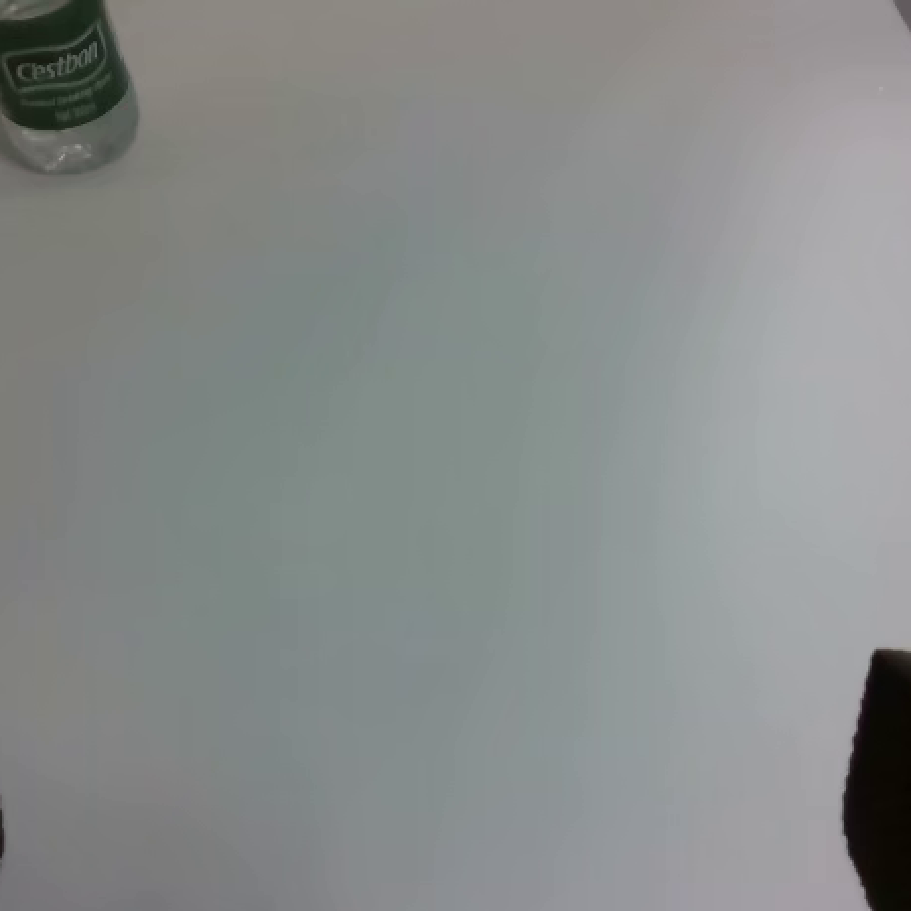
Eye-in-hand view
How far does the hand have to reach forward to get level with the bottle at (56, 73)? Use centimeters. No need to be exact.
37 centimeters forward.
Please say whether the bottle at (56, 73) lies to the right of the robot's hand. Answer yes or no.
No
